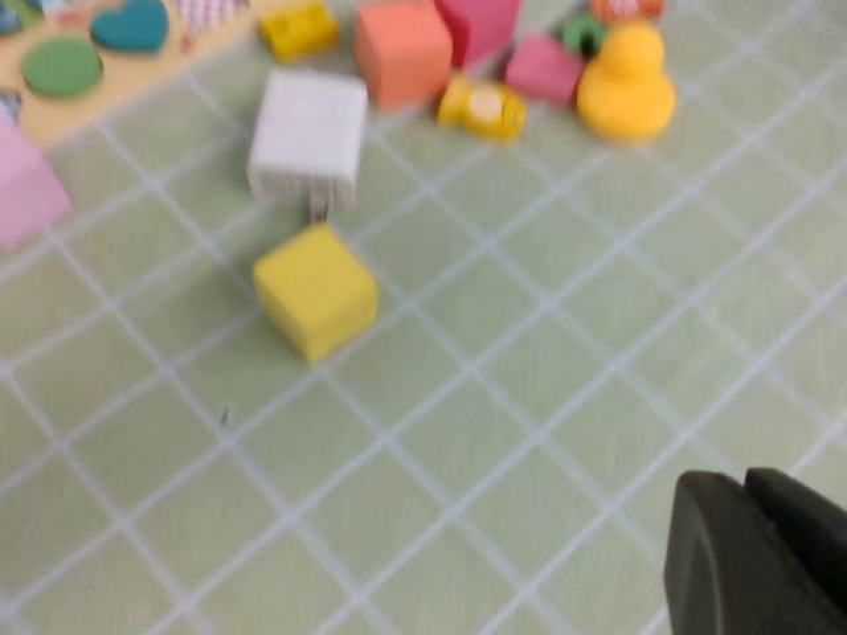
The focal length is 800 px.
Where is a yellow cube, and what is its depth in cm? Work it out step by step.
Position in the image: (315, 290)
Opposite edges: (283, 243), (350, 337)
Apparent size = sqrt((350 - 283)^2 + (337 - 243)^2) = 115 px
True size: about 4.9 cm
Distance from the camera = focal length * true size / apparent size = 800 * 4.9 / 115 = 34.1 cm
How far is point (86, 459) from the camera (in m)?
0.321
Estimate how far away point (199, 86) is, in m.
0.405
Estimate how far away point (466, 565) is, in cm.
31.6
